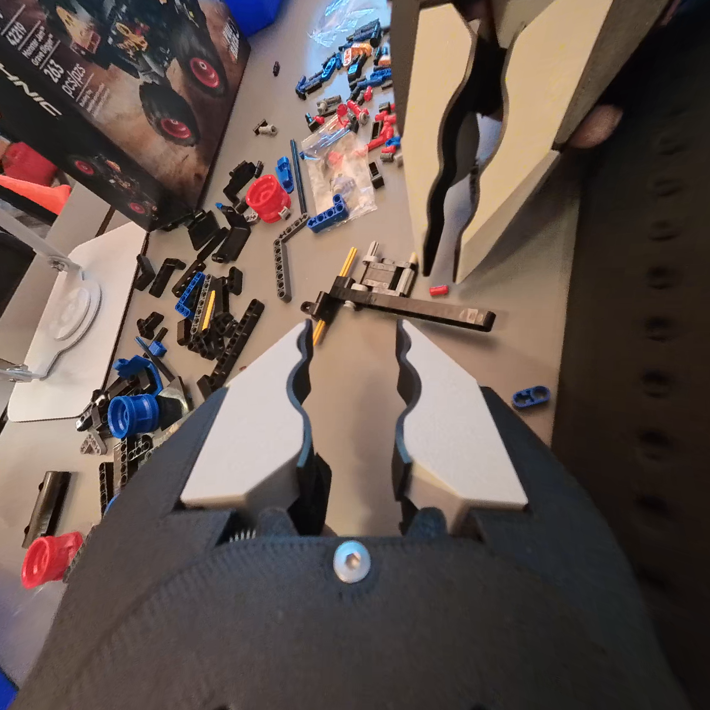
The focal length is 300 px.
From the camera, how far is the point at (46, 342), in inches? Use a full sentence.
The distance from the camera to the point at (46, 342) is 13.2 in.

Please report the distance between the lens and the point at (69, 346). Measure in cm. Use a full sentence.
Along the camera's viewing axis, the point at (69, 346) is 30.9 cm out.

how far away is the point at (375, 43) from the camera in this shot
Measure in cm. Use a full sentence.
Looking through the camera, the point at (375, 43) is about 26.9 cm away.

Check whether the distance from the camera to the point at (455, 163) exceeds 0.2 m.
Nope

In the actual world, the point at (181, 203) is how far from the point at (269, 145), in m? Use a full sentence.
From the point at (181, 203) to the point at (269, 145) it is 0.102 m.

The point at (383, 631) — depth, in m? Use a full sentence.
Looking through the camera, the point at (383, 631) is about 0.042 m away.

